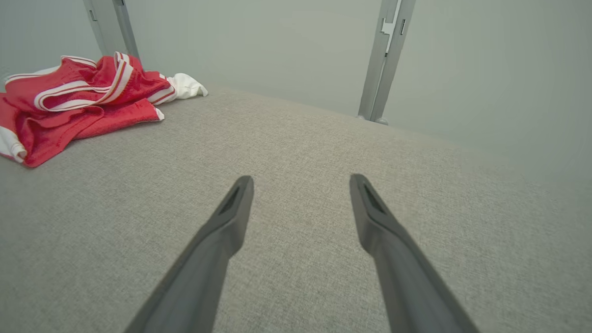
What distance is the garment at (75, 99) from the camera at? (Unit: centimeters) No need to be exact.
35 cm
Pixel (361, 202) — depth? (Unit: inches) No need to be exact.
4 in
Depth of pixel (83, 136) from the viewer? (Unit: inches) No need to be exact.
12 in
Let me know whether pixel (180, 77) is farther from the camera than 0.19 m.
yes
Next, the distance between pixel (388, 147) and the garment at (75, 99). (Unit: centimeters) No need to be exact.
47 cm
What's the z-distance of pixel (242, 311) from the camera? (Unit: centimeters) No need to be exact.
17 cm
